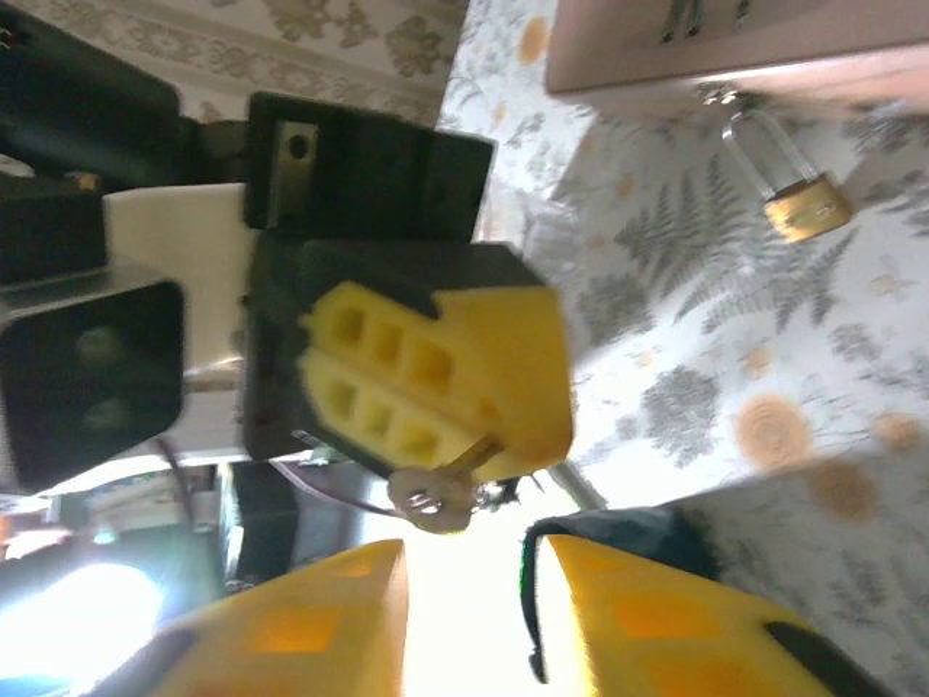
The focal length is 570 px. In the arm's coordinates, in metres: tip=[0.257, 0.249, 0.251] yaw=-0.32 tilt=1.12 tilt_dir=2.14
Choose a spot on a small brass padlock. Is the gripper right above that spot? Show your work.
Small brass padlock: at (801, 205)
Where the gripper would land: right of the image
Error right in the image ≈ -0.048 m
Error up in the image ≈ 0.128 m
Image right, in the arm's axes = (cos(yaw), sin(yaw)) = (cos(-0.32), sin(-0.32)) = (0.949, -0.315)
Image up, in the arm's axes = (-sin(yaw), cos(yaw)) = (0.315, 0.949)
Move = error right · image right + error up · image up = -0.048 · (0.949, -0.315) + 0.128 · (0.315, 0.949) = (-0.005, 0.137) m
Goal = tip + move = (0.257, 0.249) + (-0.005, 0.137) = (0.252, 0.386) m
Length of the move = √((-0.005)² + 0.137²) = 0.137 m
Lined up (within 0.02 m)? 0.137 ≥ 0.02, so no
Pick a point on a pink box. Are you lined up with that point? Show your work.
Pink box: at (726, 58)
Where the gripper would land: right of the image
Error right in the image ≈ -0.038 m
Error up in the image ≈ 0.175 m
Image right, in the arm's axes = (cos(yaw), sin(yaw)) = (cos(-0.32), sin(-0.32)) = (0.949, -0.315)
Image up, in the arm's axes = (-sin(yaw), cos(yaw)) = (0.315, 0.949)
Move = error right · image right + error up · image up = -0.038 · (0.949, -0.315) + 0.175 · (0.315, 0.949) = (0.019, 0.178) m
Goal = tip + move = (0.257, 0.249) + (0.019, 0.178) = (0.276, 0.427) m
Length of the move = √(0.019² + 0.178²) = 0.179 m
Lined up (within 0.02 m)? 0.179 ≥ 0.02, so no
